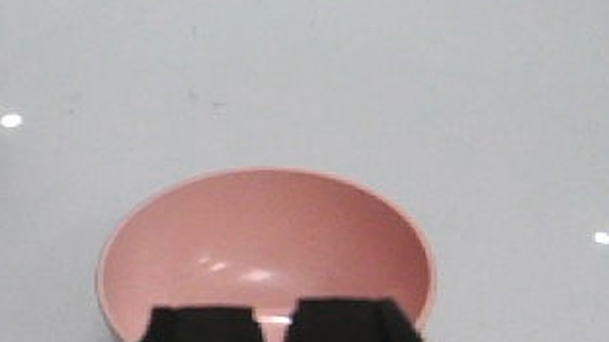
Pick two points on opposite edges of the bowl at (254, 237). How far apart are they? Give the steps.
Real size ≈ 13.2 cm
Edges: (104, 251), (432, 281)
Size in pixels = √((432 − 104)² + (281 − 251)²) = 329 px
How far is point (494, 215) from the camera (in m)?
0.505
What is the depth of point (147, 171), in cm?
54.0
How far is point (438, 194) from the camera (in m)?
0.522
